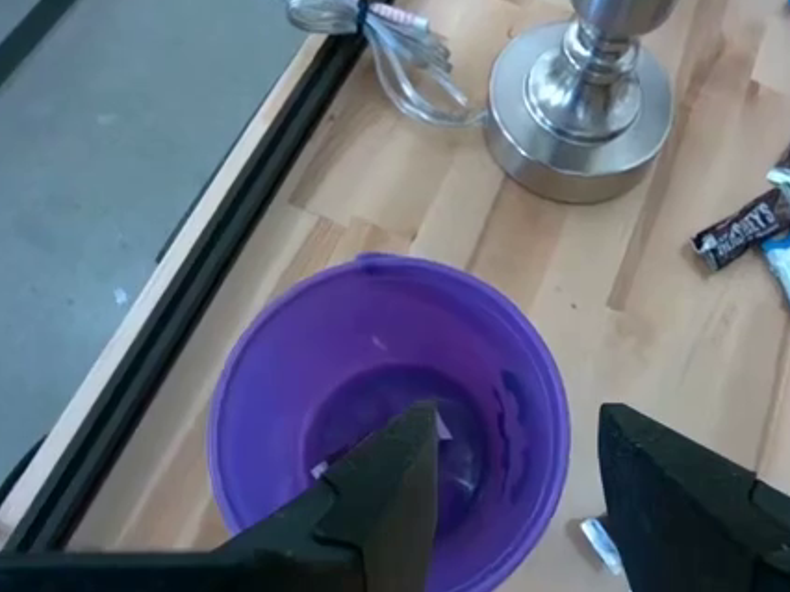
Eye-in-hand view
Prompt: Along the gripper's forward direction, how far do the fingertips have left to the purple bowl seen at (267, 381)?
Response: ~15.6 centimetres

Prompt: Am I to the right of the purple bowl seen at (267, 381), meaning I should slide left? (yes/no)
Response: yes

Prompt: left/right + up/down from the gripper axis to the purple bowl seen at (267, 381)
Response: left: 10.3 centimetres, then down: 6.5 centimetres

